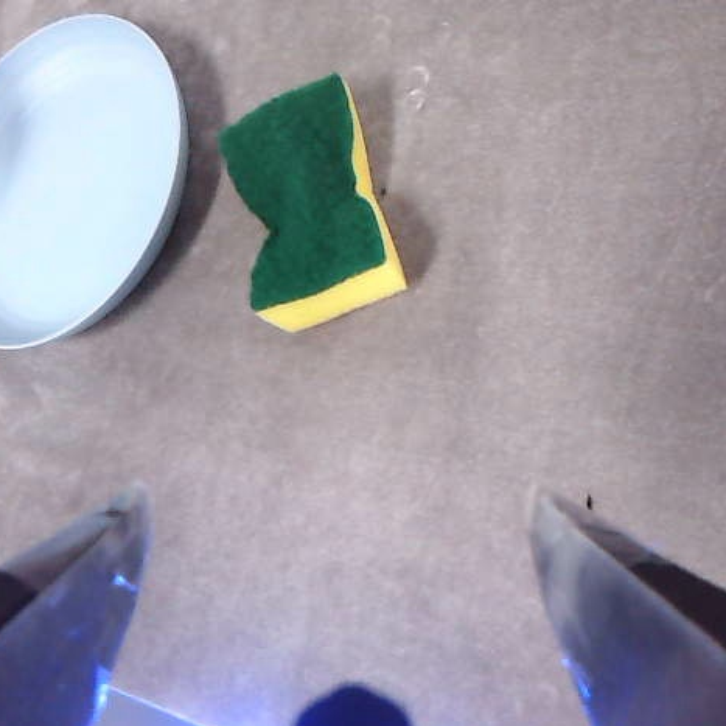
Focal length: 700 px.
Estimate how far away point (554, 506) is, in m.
0.102
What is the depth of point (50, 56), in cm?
41.9
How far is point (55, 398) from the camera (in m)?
0.398
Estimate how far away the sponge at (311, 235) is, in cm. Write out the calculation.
True size ≈ 10.3 cm
Endpoints: (272, 100), (335, 316)
Size in the image = √((335 − 272)² + (316 − 100)²) = 225 px
Depth = focal length × true size ÷ size in the image = 700 × 10.3 ÷ 225 = 32.0 cm
